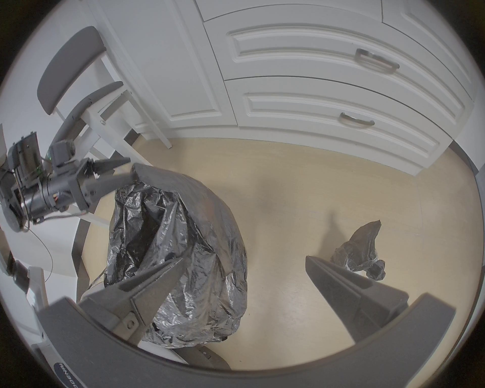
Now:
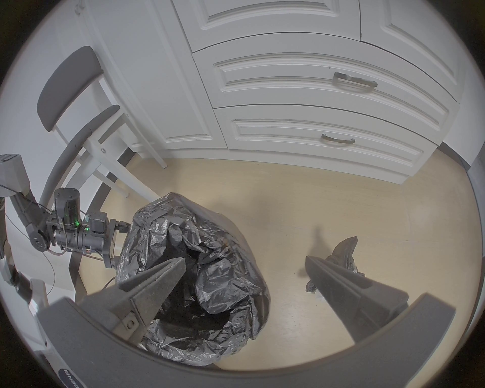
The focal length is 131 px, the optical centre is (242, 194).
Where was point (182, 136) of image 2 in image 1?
[189, 113]
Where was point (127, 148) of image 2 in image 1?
[131, 130]
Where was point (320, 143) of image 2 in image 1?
[337, 122]
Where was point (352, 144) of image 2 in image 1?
[371, 127]
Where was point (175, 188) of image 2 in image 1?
[180, 168]
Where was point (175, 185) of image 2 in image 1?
[180, 165]
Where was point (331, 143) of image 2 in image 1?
[350, 123]
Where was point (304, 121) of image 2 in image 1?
[322, 97]
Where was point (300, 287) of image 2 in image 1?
hidden
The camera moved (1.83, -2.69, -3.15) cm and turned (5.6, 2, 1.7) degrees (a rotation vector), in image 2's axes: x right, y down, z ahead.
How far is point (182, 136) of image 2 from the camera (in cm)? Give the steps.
In image 1: (189, 113)
Lens distortion: too large to triangulate
Estimated depth ≈ 53.9 cm
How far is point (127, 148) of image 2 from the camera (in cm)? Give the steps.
In image 1: (131, 130)
Lens distortion: too large to triangulate
Estimated depth ≈ 86.8 cm
